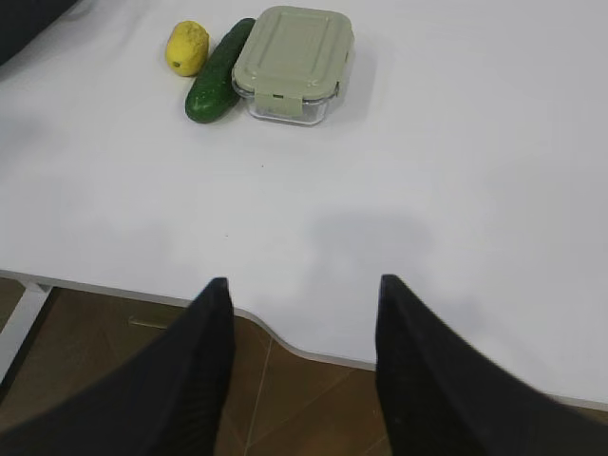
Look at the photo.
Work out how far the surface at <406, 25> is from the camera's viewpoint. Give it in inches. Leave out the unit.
23

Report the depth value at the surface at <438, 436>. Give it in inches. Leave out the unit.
3

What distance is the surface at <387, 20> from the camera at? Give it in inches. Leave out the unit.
23

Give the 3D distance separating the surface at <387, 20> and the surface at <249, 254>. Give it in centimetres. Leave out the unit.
36

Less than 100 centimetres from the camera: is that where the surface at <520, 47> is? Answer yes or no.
Yes.

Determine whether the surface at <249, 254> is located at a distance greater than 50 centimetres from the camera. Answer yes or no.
No.

